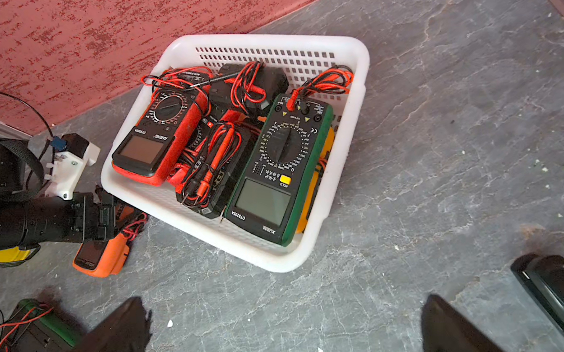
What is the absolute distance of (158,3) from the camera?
0.512 m

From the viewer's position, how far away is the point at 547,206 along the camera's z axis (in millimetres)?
298

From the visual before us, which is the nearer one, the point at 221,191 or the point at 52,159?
the point at 221,191

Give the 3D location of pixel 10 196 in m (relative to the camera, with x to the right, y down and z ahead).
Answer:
(-0.327, 0.023, 0.339)

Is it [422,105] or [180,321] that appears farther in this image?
[180,321]

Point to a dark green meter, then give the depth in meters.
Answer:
[33, 337], 0.463 meters

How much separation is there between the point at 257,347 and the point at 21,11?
0.663m

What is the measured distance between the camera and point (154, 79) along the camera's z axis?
1.428ft

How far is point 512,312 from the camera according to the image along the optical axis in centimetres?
28.5

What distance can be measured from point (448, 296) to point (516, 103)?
0.748ft

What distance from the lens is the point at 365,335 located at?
32.5 cm

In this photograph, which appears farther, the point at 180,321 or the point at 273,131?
the point at 180,321

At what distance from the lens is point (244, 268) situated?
0.403 meters

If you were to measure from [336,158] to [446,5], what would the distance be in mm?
324

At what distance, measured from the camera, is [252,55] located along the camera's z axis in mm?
414

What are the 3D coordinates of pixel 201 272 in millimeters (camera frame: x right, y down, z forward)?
(-118, 131, 426)

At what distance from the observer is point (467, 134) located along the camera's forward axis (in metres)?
0.348

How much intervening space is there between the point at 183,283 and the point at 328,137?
0.292 m
